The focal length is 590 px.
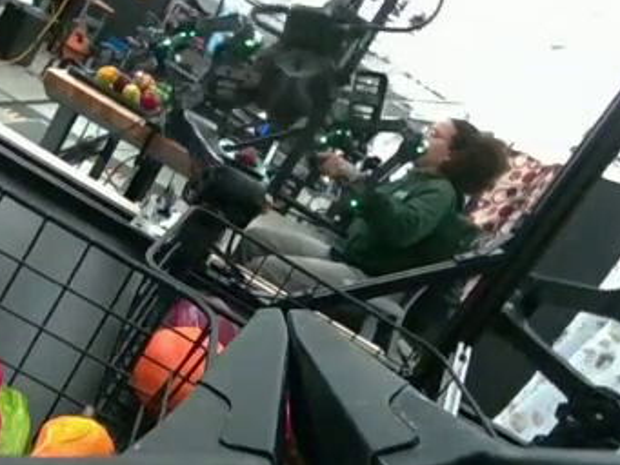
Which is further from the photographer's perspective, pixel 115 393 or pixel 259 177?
pixel 259 177

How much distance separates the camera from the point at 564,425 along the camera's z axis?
90.9cm

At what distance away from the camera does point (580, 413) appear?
885mm

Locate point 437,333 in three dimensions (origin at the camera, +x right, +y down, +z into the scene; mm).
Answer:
(170, 137, 827)

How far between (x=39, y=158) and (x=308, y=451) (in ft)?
2.587

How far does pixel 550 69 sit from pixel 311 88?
3699 mm

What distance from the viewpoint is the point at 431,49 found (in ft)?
12.762

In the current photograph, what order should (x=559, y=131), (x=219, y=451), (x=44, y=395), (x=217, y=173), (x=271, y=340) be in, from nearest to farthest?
1. (x=219, y=451)
2. (x=271, y=340)
3. (x=44, y=395)
4. (x=217, y=173)
5. (x=559, y=131)

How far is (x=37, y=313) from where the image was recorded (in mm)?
452

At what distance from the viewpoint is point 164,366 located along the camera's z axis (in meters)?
0.398

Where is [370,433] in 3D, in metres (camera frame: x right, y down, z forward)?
(0.006, 0.022, 0.065)

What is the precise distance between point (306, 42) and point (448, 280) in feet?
1.213

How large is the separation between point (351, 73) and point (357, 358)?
58.6 centimetres

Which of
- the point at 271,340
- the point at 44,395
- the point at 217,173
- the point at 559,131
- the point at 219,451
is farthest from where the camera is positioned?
the point at 559,131

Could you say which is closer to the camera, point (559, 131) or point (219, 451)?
point (219, 451)

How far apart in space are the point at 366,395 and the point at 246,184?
657 mm

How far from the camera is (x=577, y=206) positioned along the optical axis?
0.782 m

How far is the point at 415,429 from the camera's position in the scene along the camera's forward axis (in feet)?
0.214

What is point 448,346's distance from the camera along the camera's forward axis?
80.7 cm

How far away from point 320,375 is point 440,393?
2.357 feet

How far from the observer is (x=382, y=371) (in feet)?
0.262

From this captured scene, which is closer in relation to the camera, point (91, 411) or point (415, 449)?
point (415, 449)

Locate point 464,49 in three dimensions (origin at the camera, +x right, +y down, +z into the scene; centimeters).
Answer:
(96.5, -115.9, 388.1)
